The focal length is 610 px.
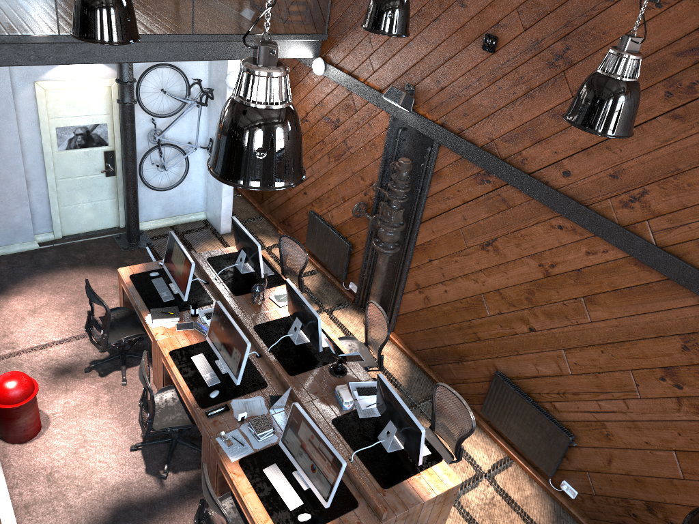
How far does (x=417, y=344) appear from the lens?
7.49 metres

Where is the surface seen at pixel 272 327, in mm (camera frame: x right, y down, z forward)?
(-836, 711, 6533)

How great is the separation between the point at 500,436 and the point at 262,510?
9.87 ft

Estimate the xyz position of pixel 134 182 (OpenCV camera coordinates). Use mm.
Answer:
(-2928, -1085, 8257)

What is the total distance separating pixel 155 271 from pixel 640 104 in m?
5.27

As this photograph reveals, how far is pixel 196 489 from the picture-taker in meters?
5.60

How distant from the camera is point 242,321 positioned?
21.0 feet

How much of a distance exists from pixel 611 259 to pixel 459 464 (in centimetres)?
268

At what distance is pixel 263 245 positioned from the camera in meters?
9.29

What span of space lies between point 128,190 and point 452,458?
5.53 meters

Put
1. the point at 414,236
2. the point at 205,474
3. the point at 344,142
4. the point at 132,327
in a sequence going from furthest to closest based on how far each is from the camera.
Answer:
the point at 344,142 → the point at 414,236 → the point at 132,327 → the point at 205,474

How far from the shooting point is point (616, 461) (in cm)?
550

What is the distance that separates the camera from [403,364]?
295 inches

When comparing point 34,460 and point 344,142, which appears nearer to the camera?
point 34,460

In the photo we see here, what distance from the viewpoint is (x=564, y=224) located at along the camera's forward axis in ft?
17.7

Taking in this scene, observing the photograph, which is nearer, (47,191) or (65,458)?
(65,458)

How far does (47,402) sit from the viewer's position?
6159 millimetres

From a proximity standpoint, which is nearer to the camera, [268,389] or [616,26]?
[616,26]

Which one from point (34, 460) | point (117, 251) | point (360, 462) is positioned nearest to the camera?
point (360, 462)

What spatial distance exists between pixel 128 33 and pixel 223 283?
352 centimetres

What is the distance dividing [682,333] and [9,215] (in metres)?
7.80

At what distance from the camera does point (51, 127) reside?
25.5 ft

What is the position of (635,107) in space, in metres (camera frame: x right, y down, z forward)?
(1.75, -0.95, 3.72)
